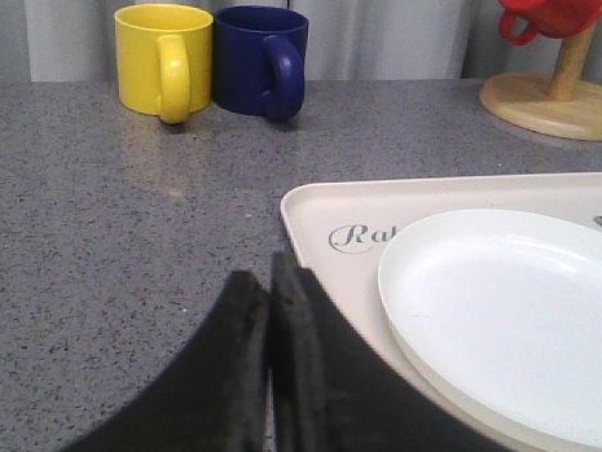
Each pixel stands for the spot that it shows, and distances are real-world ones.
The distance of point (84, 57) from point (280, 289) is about 57.7 cm.
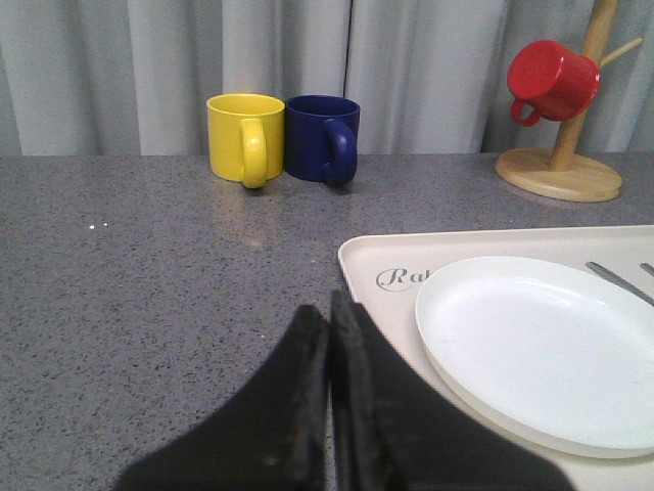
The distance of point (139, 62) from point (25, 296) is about 31.5 cm.
